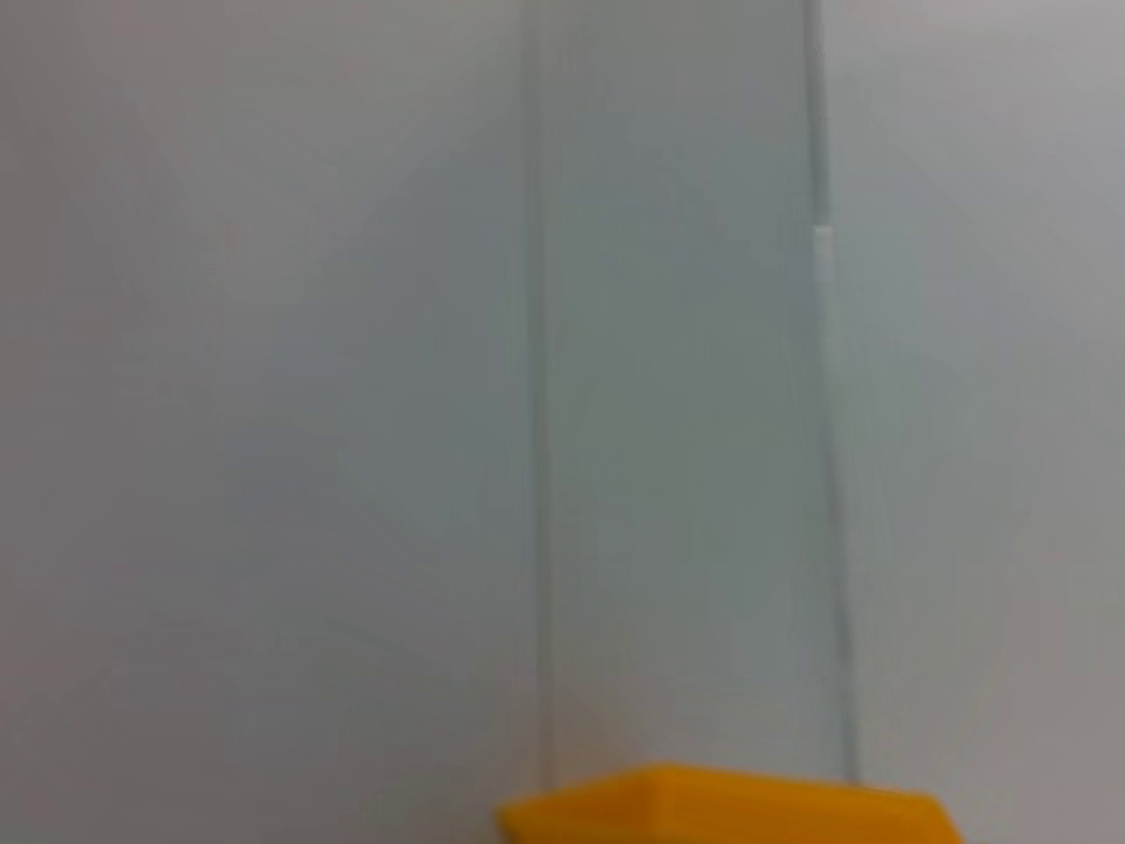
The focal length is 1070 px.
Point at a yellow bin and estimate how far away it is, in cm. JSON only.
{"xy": [739, 811], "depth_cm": 61.6}
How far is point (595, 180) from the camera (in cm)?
71.0
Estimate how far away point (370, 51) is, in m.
0.563
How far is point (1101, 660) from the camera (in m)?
0.799
